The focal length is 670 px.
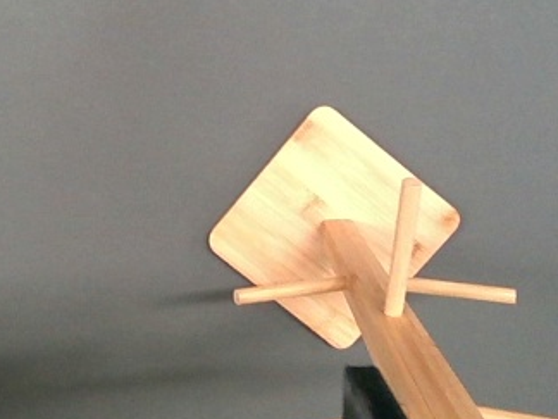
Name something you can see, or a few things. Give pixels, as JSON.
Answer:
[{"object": "tree", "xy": [383, 290]}]

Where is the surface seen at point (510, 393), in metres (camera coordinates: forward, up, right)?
(0.654, -0.165, 0.206)

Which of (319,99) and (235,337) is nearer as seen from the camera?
(319,99)

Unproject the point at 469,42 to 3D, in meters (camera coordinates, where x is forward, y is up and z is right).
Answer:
(0.580, 0.142, 0.158)

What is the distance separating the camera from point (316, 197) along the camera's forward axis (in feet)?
1.925

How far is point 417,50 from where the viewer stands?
57.8 centimetres

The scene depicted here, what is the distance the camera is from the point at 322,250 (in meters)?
0.598

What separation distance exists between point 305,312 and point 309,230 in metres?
0.076

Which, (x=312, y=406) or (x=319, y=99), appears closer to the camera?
(x=319, y=99)

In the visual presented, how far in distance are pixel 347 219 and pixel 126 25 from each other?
253 millimetres

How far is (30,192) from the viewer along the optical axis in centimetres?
57.6

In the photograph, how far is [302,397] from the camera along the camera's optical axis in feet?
2.099

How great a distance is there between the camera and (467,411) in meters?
0.297

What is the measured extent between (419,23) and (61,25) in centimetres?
30.5

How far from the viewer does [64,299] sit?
23.67 inches

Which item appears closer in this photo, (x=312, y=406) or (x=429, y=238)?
(x=429, y=238)

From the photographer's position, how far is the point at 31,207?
22.82 inches

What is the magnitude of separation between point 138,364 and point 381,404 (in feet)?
1.696
